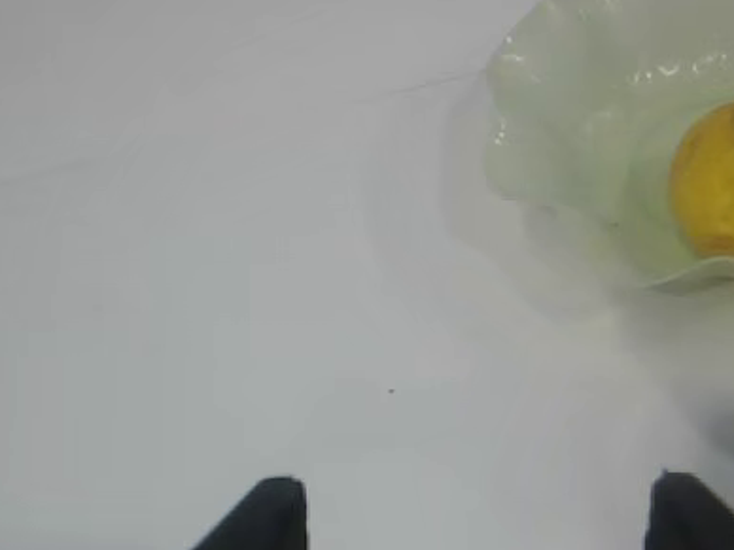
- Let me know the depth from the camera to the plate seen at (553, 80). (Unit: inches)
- Roughly 17.1 inches from the viewpoint.
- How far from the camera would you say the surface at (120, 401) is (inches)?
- 16.8 inches.
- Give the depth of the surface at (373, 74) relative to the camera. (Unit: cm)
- It's about 52.2 centimetres away.
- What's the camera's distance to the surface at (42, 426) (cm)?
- Approximately 43.0 centimetres.
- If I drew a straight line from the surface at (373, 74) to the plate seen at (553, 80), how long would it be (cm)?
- Around 12.2 centimetres, point to point.
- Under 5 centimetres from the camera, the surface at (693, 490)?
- no
